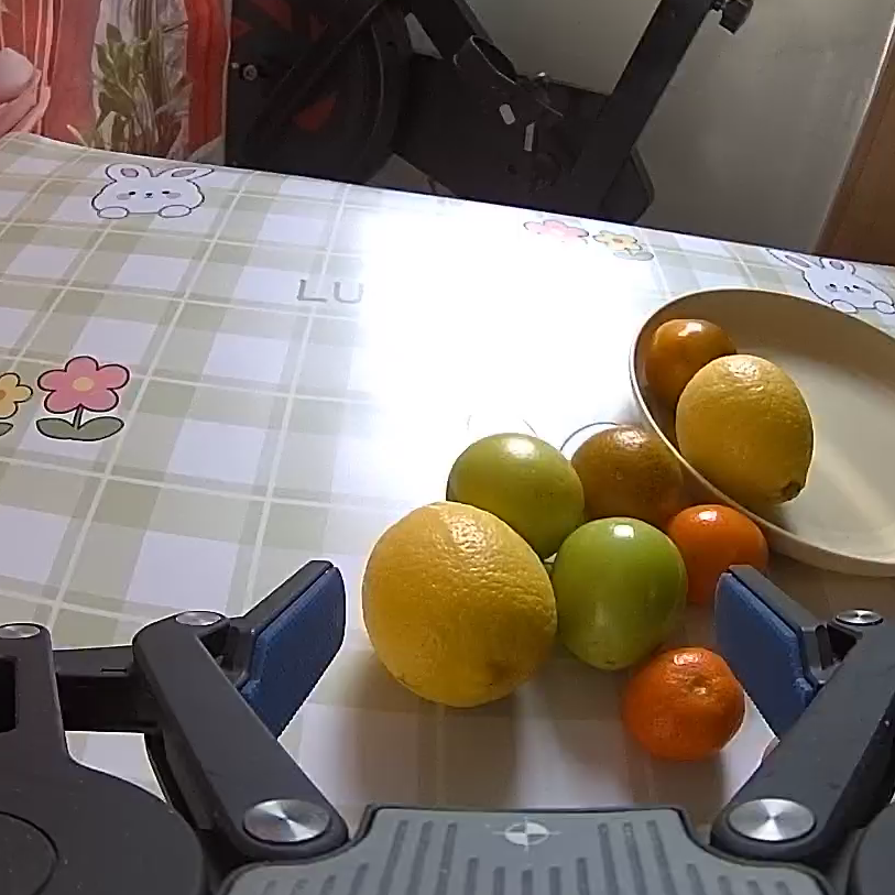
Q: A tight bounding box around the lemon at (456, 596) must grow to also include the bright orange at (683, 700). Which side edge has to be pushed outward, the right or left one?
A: Right
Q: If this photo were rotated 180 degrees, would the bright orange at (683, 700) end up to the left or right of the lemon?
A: Left
